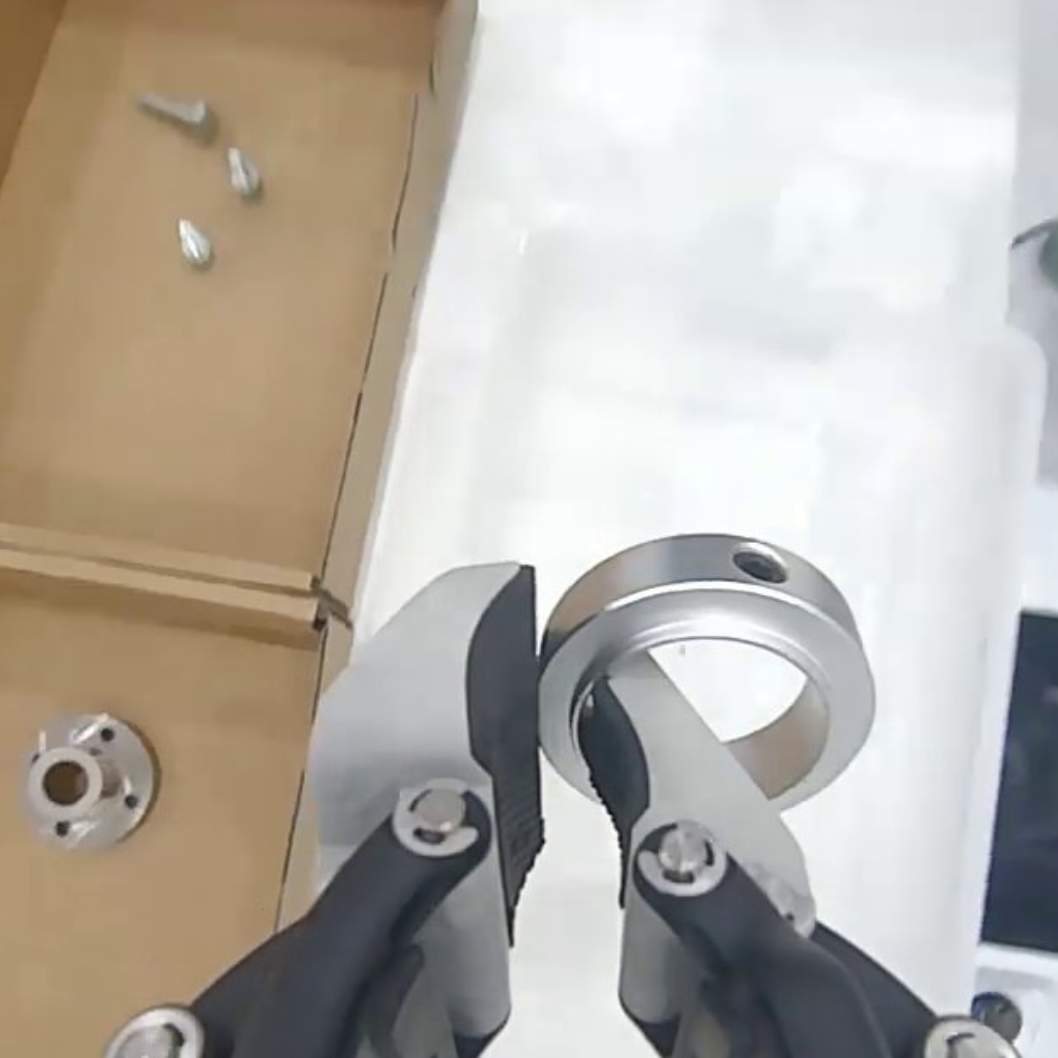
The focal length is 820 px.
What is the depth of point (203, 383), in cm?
36.8
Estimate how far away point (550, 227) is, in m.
0.389
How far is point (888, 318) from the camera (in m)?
0.395
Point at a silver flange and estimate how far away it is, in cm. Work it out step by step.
Location: (87, 778)
Edge pixels: (89, 713), (89, 846)
Apparent size = 846 - 713 = 133 px
True size ≈ 5.5 cm
Depth = focal length · true size / apparent size = 820 · 5.5 / 133 = 33.9 cm
